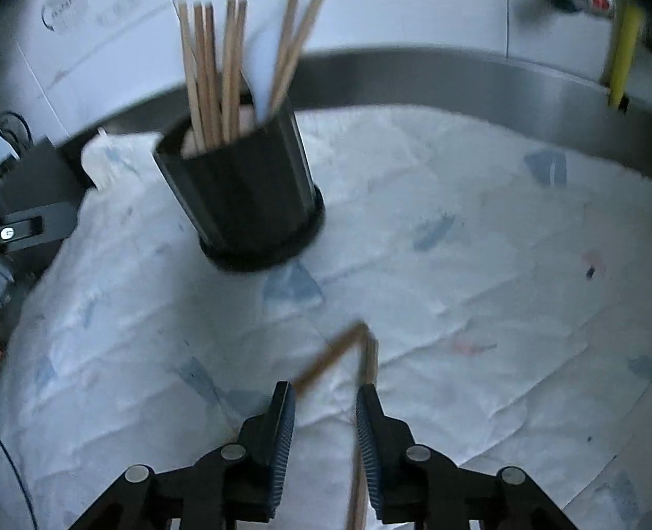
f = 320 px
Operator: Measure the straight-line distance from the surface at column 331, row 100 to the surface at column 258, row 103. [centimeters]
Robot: 10.2 cm
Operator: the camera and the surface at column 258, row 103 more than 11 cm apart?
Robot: yes
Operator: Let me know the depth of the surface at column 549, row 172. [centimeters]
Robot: 23.4 cm
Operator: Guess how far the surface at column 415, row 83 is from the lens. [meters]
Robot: 0.255 m
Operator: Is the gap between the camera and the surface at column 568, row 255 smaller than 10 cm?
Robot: no
